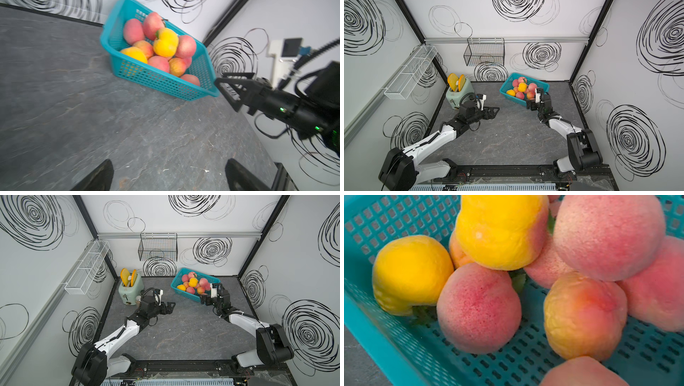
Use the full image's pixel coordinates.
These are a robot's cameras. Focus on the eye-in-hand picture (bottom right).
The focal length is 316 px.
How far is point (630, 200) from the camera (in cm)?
19.8
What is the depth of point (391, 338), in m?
0.21
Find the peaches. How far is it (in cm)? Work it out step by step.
Position in the image: (608, 227)
Edge pixels: (560, 205), (659, 250)
Size in pixels = √((659 − 560)² + (250 − 205)²) = 109 px
Actual size ≈ 6.9 cm
Depth = focal length × actual size / size in pixels = 316 × 6.9 / 109 = 20.0 cm
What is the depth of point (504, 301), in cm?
25.2
